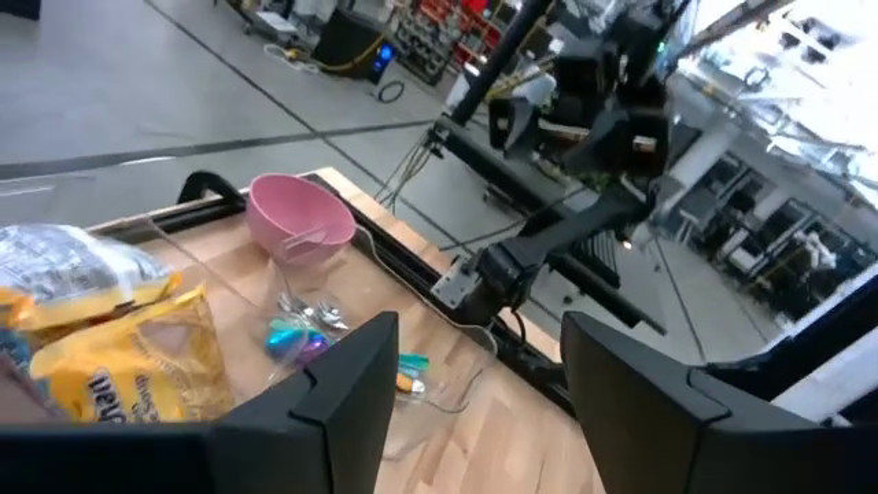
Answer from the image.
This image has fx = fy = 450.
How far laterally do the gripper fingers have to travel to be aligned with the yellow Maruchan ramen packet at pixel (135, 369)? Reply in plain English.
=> Measured left/right from the fingertips, the yellow Maruchan ramen packet at pixel (135, 369) sits 21.6 cm to the left.
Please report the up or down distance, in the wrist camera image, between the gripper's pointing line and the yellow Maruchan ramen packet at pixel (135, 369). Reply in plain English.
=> The vertical component of the yellow Maruchan ramen packet at pixel (135, 369)'s offset from the gripper axis, in the wrist image, is 11.9 cm down.
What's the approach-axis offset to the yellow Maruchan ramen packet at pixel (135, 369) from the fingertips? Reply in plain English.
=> In the pointing direction, the distance still to close between the jaws and the yellow Maruchan ramen packet at pixel (135, 369) is 15.2 cm.
